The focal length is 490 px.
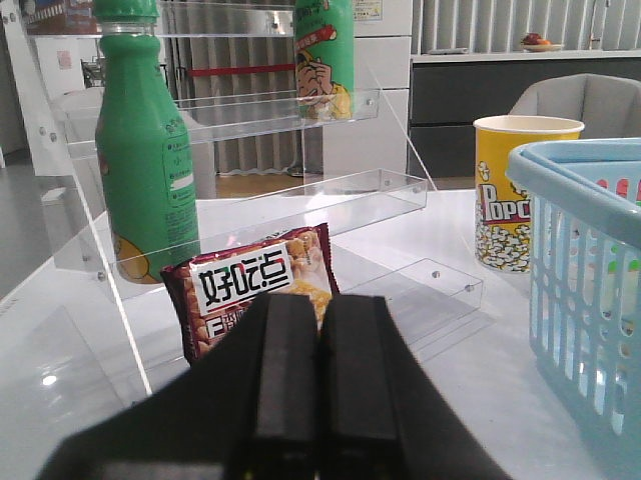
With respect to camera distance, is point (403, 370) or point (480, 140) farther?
point (480, 140)

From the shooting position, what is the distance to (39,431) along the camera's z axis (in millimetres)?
373

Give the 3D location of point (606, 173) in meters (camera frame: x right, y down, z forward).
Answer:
(0.244, -0.038, 0.424)

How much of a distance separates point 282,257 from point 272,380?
307mm

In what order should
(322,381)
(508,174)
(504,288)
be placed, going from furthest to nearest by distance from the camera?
(504,288) > (508,174) > (322,381)

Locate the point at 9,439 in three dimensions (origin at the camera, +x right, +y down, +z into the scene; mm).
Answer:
(-232, 165, 367)

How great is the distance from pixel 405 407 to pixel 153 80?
328mm

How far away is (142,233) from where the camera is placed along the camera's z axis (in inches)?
14.36

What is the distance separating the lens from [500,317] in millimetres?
512

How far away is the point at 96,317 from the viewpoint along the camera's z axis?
0.53m

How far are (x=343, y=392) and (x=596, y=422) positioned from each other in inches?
13.34

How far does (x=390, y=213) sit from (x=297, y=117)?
0.14 metres

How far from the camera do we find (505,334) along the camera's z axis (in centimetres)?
48.2

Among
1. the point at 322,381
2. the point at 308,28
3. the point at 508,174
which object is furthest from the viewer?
the point at 308,28

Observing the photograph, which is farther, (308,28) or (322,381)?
(308,28)

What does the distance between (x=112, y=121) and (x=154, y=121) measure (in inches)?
1.12

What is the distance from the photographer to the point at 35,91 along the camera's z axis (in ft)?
1.40

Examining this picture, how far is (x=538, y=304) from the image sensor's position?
410mm

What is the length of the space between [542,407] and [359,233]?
0.41m

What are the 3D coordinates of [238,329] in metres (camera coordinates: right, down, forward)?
(-0.016, 0.022, 0.097)

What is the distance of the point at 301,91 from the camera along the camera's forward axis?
0.54 metres

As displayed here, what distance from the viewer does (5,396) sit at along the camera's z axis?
0.41 metres
